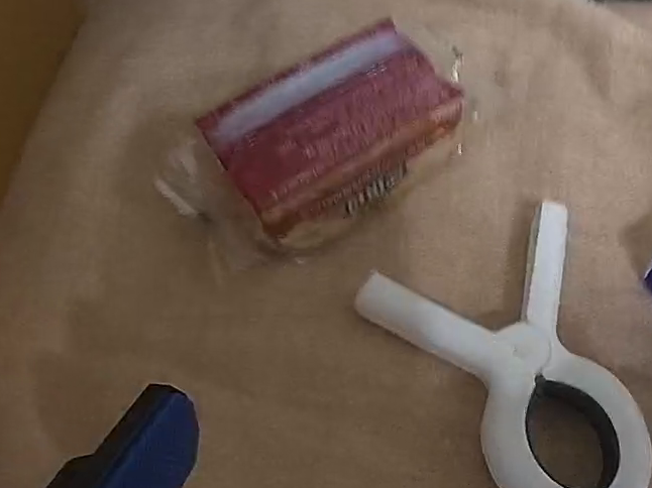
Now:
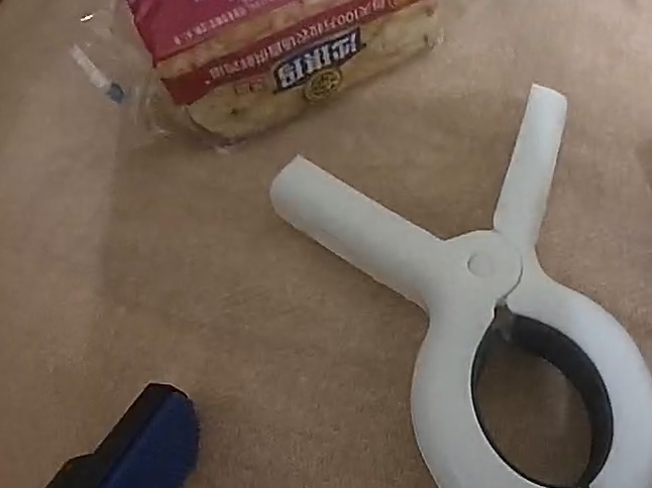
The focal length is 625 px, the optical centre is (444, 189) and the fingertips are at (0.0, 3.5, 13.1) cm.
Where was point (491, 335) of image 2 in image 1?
[533, 396]
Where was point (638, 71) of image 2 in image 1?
[616, 166]
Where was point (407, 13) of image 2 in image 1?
[439, 141]
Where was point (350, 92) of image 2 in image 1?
[395, 201]
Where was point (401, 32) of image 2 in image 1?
[433, 153]
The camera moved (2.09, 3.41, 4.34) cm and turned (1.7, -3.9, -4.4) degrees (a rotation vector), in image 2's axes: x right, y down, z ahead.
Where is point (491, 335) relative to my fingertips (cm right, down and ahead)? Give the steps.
In image 1: (533, 396)
Lens distortion: too large to triangulate
Depth: about 11.1 cm
Right of the camera = (x - centre x) * depth / focal length = (491 - 444) * 11.1 / 625 = 0.8 cm
Down from the camera = (y - centre y) * depth / focal length = (335 - 189) * 11.1 / 625 = 2.6 cm
Offset = (right, down, depth) - fingertips = (0.8, 2.6, 11.1) - (0.0, 3.5, 13.1) = (0.8, -0.9, -2.0) cm
Between the fingers? maybe
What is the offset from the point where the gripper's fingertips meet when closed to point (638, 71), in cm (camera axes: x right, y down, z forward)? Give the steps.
In image 1: (616, 166)
Lens distortion: small
Corrected for the turn = (616, 166) rotated by (-1.7, 3.9, 4.4) degrees = (663, 199)
Shift in y = 199 - 71 = 128 px
Pixels from centre = 199 - 189 = 10 px
Depth = (focal length * move down - pixels from centre * move ahead) / shift = (625 * 3.41 - 10 * 4.34) / 128 = (2131.25 - 43.4) / 128 = 2087.85 / 128 = 16.3 cm
Right of the camera: about 5.3 cm
Down from the camera: about -3.2 cm
Offset = (right, down, depth) - fingertips = (5.3, -3.2, 16.3) - (0.0, 3.5, 13.1) = (5.3, -6.7, 3.2) cm
Between the fingers? no
